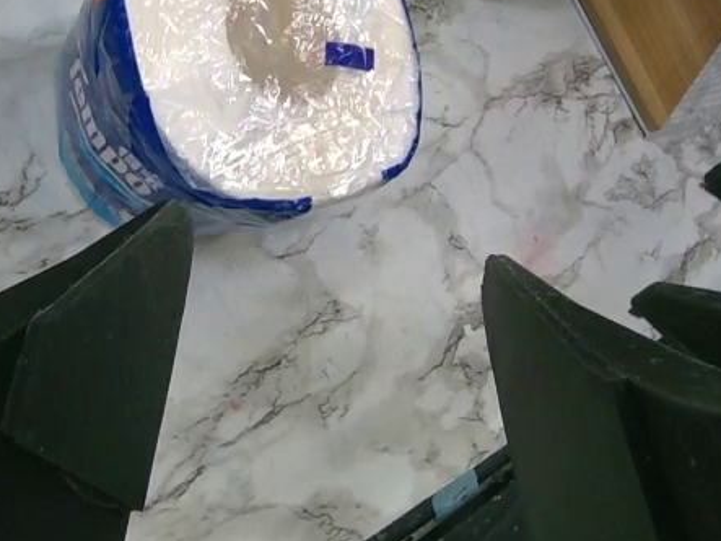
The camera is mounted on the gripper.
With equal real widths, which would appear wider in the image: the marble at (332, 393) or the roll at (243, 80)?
the roll
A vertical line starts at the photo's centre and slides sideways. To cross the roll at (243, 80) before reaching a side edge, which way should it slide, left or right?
left
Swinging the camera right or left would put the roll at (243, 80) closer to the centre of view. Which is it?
left
